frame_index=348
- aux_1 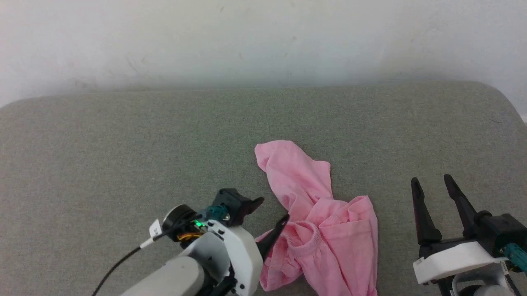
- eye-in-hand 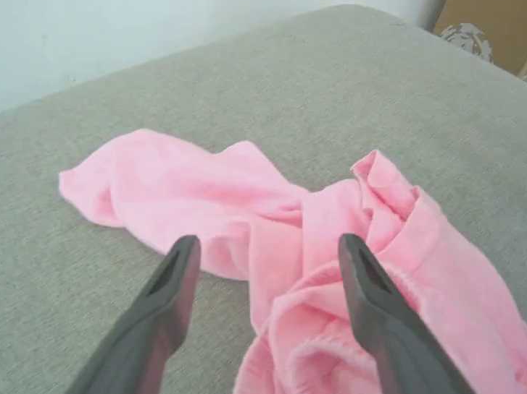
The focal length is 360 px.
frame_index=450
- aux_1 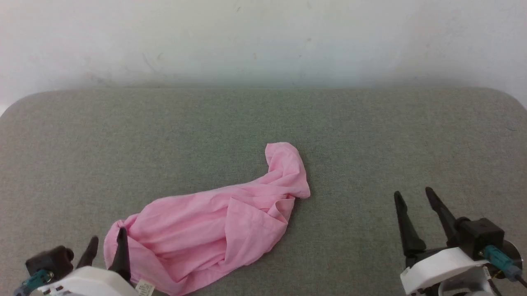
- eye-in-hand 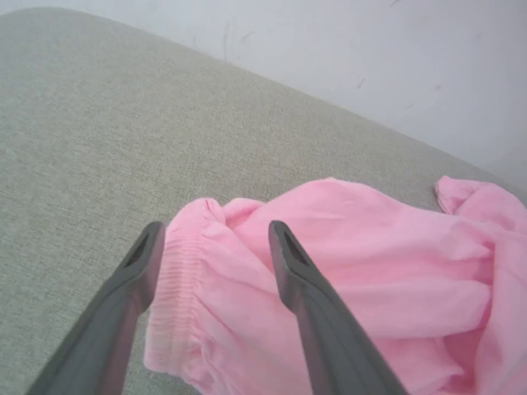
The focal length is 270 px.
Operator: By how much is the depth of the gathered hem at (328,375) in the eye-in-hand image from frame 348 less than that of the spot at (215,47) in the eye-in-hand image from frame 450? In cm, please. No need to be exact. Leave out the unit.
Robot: 37
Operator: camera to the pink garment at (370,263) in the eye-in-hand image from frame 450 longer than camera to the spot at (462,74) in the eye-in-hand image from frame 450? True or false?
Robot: false
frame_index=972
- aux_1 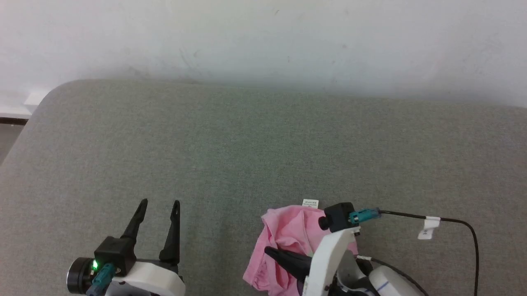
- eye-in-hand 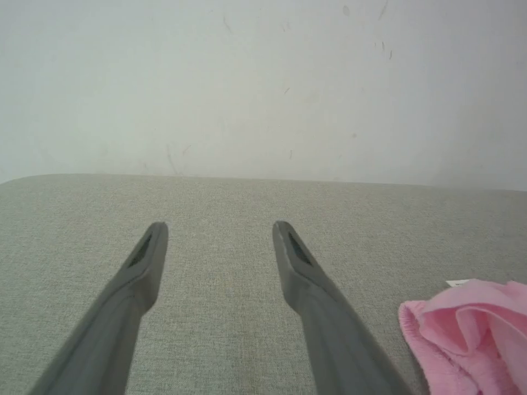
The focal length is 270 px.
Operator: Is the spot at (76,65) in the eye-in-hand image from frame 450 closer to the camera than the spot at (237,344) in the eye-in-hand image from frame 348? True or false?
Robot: false
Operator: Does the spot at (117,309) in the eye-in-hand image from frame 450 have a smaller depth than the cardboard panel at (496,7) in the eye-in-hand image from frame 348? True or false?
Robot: true
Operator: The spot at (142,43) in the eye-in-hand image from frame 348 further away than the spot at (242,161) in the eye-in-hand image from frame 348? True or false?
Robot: true
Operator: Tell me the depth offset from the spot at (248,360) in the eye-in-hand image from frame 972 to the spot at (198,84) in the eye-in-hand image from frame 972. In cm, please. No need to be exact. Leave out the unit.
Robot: 32
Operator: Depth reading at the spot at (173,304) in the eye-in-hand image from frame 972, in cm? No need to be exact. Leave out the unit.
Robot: 22
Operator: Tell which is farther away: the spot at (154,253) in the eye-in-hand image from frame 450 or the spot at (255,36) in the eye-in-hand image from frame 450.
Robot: spot at (255,36) in the eye-in-hand image from frame 450
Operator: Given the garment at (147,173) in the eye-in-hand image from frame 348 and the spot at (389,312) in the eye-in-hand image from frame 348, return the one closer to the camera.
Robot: spot at (389,312) in the eye-in-hand image from frame 348
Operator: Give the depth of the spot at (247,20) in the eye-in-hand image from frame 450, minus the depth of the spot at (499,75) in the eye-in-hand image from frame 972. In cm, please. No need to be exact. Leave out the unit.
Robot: -9
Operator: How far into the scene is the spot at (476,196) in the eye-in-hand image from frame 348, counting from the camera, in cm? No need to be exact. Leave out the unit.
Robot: 29
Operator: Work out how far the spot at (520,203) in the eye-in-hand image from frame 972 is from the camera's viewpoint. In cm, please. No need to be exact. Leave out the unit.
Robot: 46
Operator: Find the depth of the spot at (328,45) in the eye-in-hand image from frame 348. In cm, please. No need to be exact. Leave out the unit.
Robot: 45
